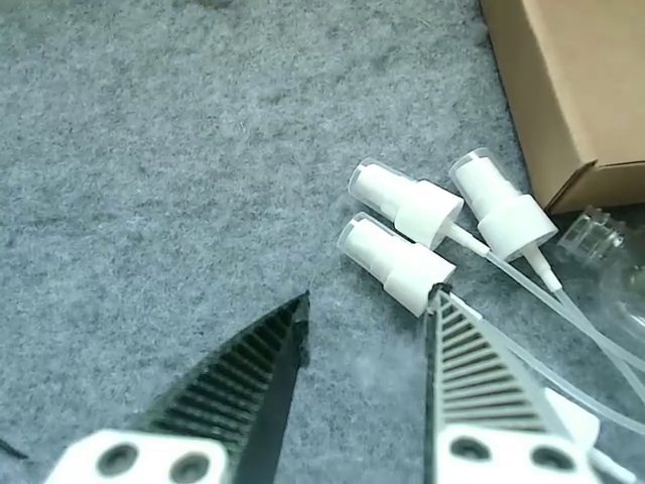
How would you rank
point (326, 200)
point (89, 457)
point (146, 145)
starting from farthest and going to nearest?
point (146, 145) → point (326, 200) → point (89, 457)

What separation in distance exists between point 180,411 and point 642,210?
0.579ft

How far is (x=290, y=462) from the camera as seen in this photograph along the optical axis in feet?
0.540

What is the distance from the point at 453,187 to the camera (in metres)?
0.186

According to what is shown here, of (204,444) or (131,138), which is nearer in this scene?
(204,444)

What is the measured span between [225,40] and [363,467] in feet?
0.655

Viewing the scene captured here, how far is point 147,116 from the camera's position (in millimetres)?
219

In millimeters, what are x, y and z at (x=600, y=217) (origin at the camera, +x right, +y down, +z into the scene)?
(91, -8, 150)

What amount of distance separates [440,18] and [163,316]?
182 millimetres

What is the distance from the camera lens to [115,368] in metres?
0.184

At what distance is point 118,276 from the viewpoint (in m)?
0.196

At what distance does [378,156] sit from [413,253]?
54 millimetres

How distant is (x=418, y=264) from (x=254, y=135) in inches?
3.87

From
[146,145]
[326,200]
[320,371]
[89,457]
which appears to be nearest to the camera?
[89,457]

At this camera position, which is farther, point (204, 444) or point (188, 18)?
point (188, 18)

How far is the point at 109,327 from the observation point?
19.0 cm

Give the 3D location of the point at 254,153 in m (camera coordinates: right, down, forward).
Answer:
(-0.030, -0.039, 0.204)

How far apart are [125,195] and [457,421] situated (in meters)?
0.177

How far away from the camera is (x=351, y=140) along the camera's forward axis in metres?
0.200

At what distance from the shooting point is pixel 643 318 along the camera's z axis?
0.528 ft

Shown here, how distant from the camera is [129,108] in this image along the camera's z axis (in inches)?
8.73

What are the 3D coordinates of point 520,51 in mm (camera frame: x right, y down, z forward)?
(74, -71, 171)

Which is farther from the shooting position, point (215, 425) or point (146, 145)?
point (146, 145)
